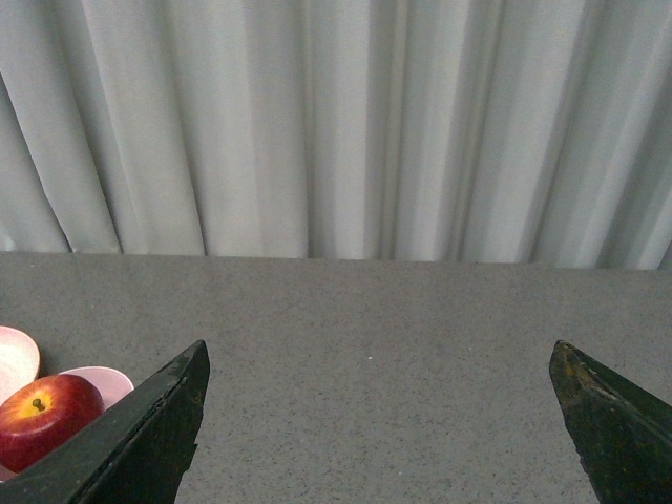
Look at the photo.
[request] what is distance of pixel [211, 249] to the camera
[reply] Pixel [211, 249] sits 71.5 cm from the camera.
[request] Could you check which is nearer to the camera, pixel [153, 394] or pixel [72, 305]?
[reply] From the camera's viewpoint, the closer of pixel [153, 394] and pixel [72, 305] is pixel [153, 394].
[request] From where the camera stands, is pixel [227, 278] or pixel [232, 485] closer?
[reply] Of pixel [227, 278] and pixel [232, 485], the one in front from the camera's view is pixel [232, 485].
